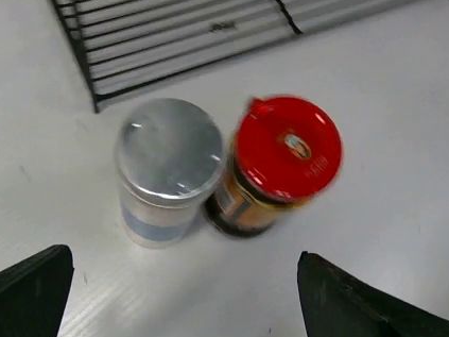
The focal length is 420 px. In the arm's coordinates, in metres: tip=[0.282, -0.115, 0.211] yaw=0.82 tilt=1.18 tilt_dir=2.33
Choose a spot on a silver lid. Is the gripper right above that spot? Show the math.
Silver lid: pixel (170, 144)
Where the gripper would land: (159, 304)
Gap right in the image ≈ -0.003 m
Gap up in the image ≈ 0.069 m
Image right, in the arm's axes = (cos(yaw), sin(yaw)) = (cos(0.82), sin(0.82)) = (0.682, 0.731)
Image up, in the arm's axes = (-sin(yaw), cos(yaw)) = (-0.731, 0.682)
Move = gap right * image right + gap up * image up = -0.003 * (0.682, 0.731) + 0.069 * (-0.731, 0.682) = (-0.052, 0.045) m
Goal = tip + move = (0.282, -0.115) + (-0.052, 0.045) = (0.230, -0.070) m
Distance to move = sqrt((-0.052)^2 + 0.045^2) = 0.069 m
Lined up (within 0.02 m)? 0.069 >= 0.02, so no
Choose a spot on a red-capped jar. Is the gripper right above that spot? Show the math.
Red-capped jar: pixel (286, 150)
Where the gripper would land: (159, 304)
Gap right in the image ≈ 0.066 m
Gap up in the image ≈ 0.078 m
Image right, in the arm's axes = (cos(yaw), sin(yaw)) = (cos(0.82), sin(0.82)) = (0.682, 0.731)
Image up, in the arm's axes = (-sin(yaw), cos(yaw)) = (-0.731, 0.682)
Move = gap right * image right + gap up * image up = 0.066 * (0.682, 0.731) + 0.078 * (-0.731, 0.682) = (-0.012, 0.101) m
Goal = tip + move = (0.282, -0.115) + (-0.012, 0.101) = (0.270, -0.014) m
Distance to move = sqrt((-0.012)^2 + 0.101^2) = 0.102 m
Lined up (within 0.02 m)? 0.102 >= 0.02, so no
